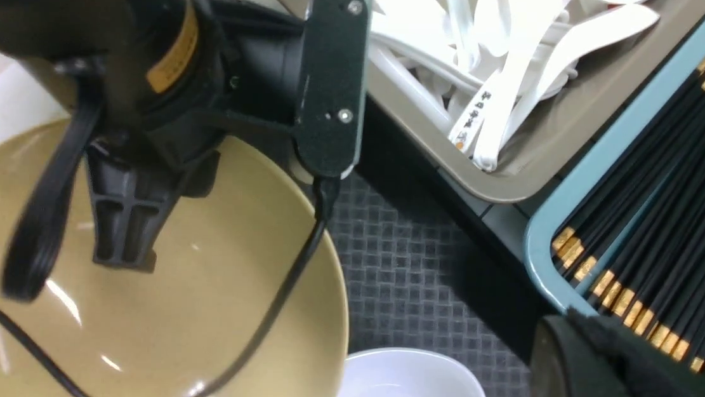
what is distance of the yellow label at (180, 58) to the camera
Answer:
About 20.6 cm.
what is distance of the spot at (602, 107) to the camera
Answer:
About 35.1 cm.
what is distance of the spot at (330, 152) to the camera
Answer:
About 22.1 cm.
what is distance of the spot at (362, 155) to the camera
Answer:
About 41.8 cm.
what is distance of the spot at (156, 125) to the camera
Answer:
About 22.1 cm.
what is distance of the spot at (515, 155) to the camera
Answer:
About 37.0 cm.
